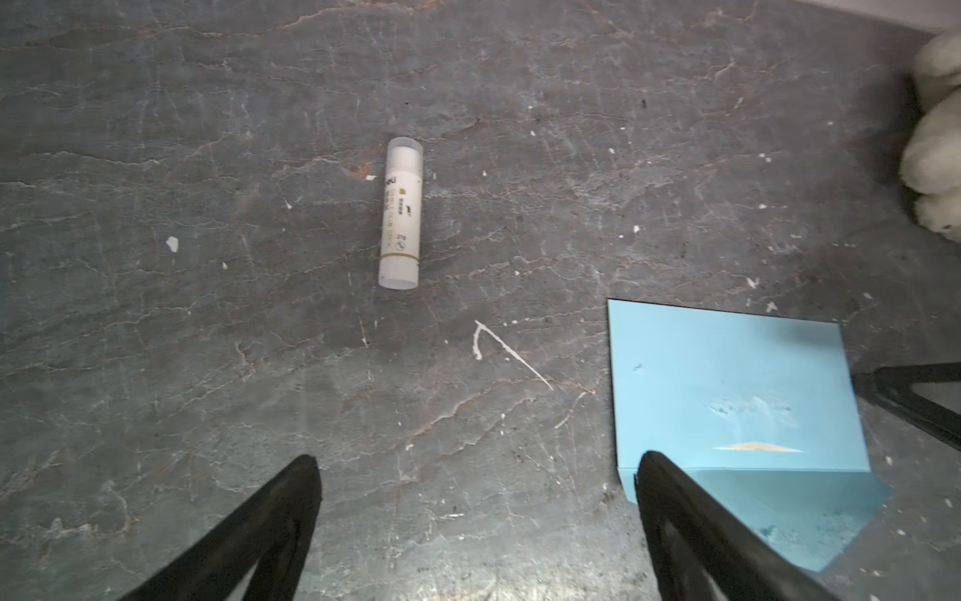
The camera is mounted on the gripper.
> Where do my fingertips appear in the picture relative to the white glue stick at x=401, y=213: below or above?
In the picture, the fingertips are below the white glue stick at x=401, y=213.
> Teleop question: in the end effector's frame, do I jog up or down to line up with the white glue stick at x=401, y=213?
It's up in the gripper's frame.
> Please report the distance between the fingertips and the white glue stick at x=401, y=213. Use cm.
Looks like 16.4 cm.
